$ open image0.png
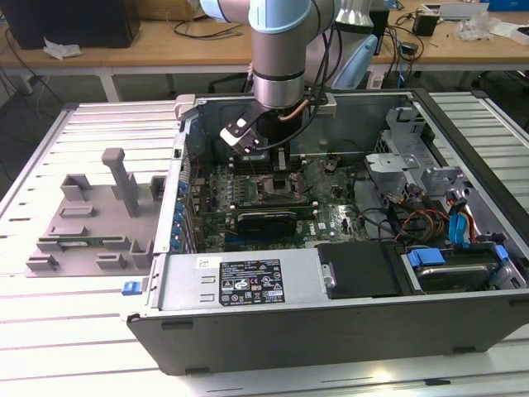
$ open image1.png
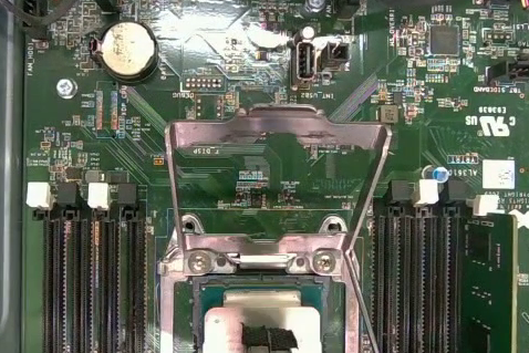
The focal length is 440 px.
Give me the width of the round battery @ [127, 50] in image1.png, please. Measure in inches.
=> 1
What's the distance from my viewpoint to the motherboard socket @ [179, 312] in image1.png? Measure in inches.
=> 7
